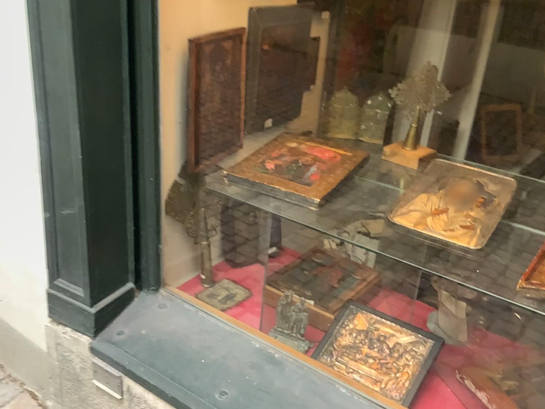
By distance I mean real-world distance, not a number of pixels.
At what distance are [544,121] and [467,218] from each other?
0.40m

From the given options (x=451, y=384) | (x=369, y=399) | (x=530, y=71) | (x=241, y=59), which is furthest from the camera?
(x=241, y=59)

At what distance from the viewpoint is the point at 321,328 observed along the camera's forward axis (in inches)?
64.4

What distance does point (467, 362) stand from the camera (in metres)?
1.57

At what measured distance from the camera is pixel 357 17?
3.79 feet

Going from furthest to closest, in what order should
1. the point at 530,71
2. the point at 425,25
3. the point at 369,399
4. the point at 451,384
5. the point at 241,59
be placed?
1. the point at 241,59
2. the point at 451,384
3. the point at 369,399
4. the point at 425,25
5. the point at 530,71

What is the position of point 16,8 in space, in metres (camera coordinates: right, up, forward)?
(-0.63, 0.48, 1.47)

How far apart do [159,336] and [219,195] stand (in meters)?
0.46

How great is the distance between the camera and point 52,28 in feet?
4.57

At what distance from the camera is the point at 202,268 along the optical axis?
1893 millimetres

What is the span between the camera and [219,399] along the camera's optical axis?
4.70 ft

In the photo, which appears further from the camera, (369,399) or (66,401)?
(66,401)

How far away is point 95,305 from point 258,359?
0.46 m

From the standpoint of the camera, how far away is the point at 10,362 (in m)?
2.06

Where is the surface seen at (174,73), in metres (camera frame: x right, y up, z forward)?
(-0.25, 0.34, 1.54)

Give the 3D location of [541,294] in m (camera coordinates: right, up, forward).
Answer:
(0.50, -0.17, 1.13)

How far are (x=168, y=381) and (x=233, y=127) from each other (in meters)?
0.74

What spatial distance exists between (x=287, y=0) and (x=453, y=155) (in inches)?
33.5

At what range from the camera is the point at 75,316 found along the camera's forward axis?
1.67 metres

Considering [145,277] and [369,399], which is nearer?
[369,399]

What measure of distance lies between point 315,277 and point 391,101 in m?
0.83

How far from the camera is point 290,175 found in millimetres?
1527

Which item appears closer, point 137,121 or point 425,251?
point 425,251
